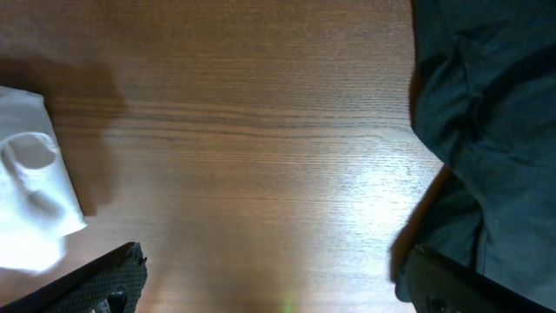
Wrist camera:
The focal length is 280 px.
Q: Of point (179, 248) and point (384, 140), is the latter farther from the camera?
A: No
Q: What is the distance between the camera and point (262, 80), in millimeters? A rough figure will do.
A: 238 mm
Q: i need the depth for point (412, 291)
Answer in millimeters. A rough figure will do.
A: 93 mm
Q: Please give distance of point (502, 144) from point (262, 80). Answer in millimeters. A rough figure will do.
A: 209 mm
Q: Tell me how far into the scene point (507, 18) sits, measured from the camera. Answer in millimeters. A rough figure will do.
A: 203 mm
